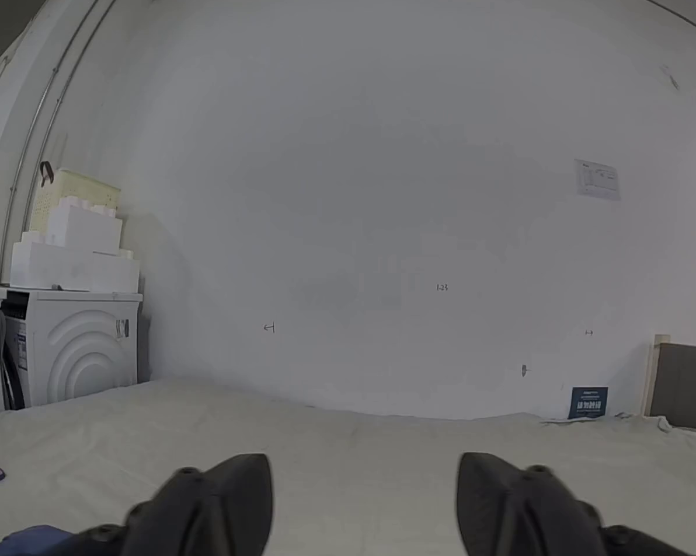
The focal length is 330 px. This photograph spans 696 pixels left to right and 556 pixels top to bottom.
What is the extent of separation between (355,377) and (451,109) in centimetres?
115.4

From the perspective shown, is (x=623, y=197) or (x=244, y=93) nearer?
(x=623, y=197)

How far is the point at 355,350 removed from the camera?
1198 mm

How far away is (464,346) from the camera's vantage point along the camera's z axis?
1133mm

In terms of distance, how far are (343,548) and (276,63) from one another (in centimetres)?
182.4

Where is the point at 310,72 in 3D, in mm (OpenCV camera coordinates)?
(-182, -971, 1370)

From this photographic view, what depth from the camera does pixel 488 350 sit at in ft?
3.663

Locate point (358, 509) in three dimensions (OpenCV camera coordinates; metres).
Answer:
(0.014, 0.400, 0.479)

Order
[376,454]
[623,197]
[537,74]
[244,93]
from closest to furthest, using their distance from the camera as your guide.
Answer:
[376,454]
[623,197]
[537,74]
[244,93]

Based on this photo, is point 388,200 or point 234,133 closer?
point 388,200

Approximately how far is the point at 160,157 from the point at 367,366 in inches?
56.82

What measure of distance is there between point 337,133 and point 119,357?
4.218ft

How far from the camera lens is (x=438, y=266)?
1183mm

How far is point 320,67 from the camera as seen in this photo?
1.364 meters

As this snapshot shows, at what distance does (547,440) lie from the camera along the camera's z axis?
2.529ft

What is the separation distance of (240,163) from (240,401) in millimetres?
995

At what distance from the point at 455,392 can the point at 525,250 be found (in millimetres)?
599

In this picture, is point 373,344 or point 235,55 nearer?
point 373,344

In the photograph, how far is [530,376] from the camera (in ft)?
3.529

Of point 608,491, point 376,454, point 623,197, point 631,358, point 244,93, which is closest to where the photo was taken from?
point 608,491

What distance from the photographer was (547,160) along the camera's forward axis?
1.150m

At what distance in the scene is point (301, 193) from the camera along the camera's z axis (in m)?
1.307

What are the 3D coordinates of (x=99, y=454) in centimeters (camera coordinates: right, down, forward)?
(-53.4, 35.4, 50.2)
